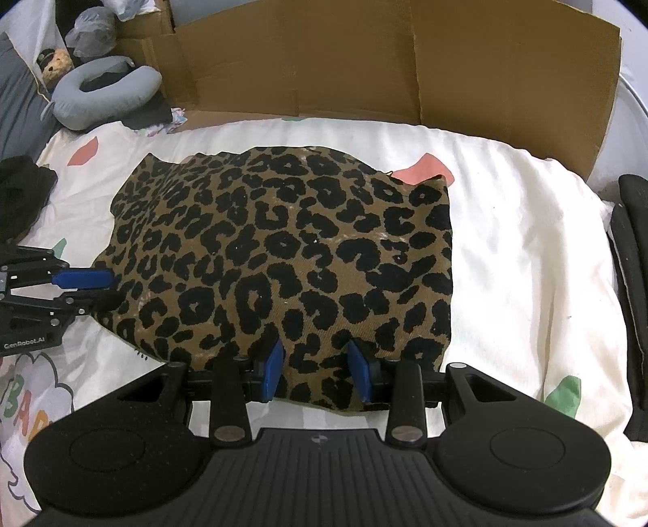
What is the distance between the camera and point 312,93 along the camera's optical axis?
1.281ft

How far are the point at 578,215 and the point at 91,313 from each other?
1.433ft

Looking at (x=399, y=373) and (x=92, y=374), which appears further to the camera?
(x=92, y=374)

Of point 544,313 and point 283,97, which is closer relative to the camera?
point 544,313

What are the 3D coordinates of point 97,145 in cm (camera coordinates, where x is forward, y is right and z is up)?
(39.2, -40.9, 23.9)

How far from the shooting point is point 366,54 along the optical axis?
0.30 m

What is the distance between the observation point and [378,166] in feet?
0.92

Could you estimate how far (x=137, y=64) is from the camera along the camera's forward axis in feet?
1.56

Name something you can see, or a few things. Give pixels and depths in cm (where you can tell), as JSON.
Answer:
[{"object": "white bedsheet", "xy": [526, 251], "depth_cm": 19.3}, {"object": "leopard-print garment", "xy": [283, 259]}]

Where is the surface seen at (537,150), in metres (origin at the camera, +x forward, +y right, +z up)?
(0.265, 0.248, 0.149)

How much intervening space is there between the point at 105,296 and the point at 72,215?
0.27 meters

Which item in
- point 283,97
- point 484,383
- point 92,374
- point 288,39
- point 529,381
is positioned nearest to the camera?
point 484,383

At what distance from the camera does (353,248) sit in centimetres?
19.4

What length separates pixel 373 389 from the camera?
0.308 ft

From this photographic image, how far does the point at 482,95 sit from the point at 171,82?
0.62 meters

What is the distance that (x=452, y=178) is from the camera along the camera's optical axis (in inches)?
10.03

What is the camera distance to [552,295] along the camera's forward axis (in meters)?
0.16

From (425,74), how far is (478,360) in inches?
12.38
